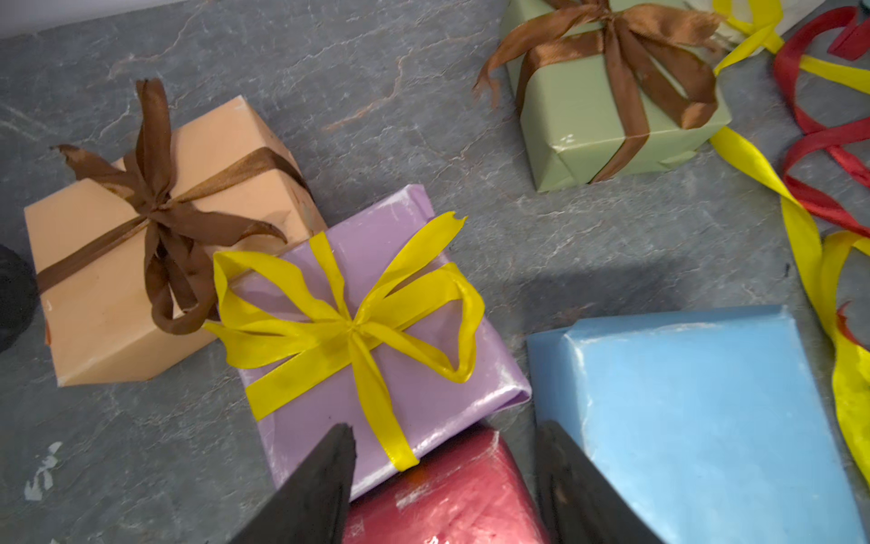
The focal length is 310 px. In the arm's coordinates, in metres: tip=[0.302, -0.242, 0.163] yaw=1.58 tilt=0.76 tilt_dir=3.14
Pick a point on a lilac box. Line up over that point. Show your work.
Lilac box: pixel (306, 414)
Spot straight below the gripper: (436, 411)
Offset right in the image ~ -0.068 m
Offset up in the image ~ -0.001 m
Image right, in the arm's axes = (cos(yaw), sin(yaw)) = (cos(1.58), sin(1.58)) = (-0.009, 1.000)
Image up, in the arm's axes = (-sin(yaw), cos(yaw)) = (-1.000, -0.009)
Move = offset right * image right + offset up * image up = -0.068 * (-0.009, 1.000) + (-0.001) * (-1.000, -0.009) = (0.002, -0.068) m
Goal = tip + move = (0.302, -0.242) + (0.002, -0.068) = (0.304, -0.310) m
Length of the move = sqrt(0.002**2 + (-0.068)**2) = 0.068 m
Already lined up (within 0.02 m)? 0.068 >= 0.02, so no
